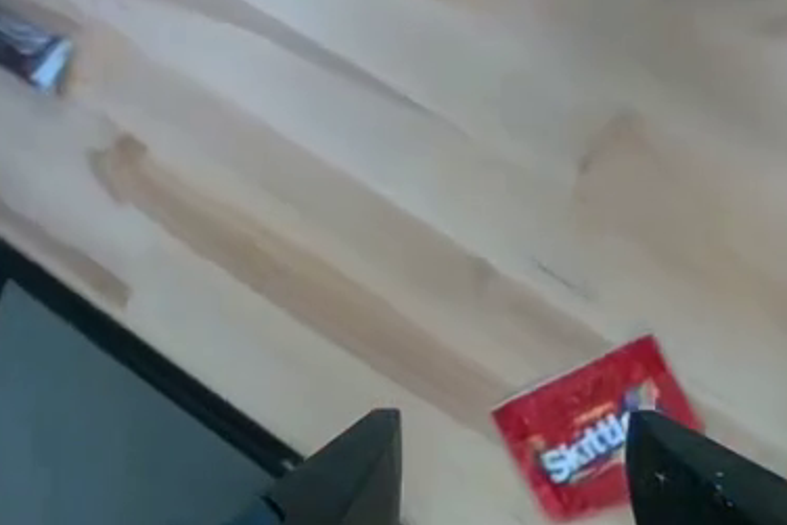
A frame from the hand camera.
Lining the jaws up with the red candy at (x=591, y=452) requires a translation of 1.8 inches right and 4.2 inches down.
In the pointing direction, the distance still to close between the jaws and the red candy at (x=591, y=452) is 7.1 inches.
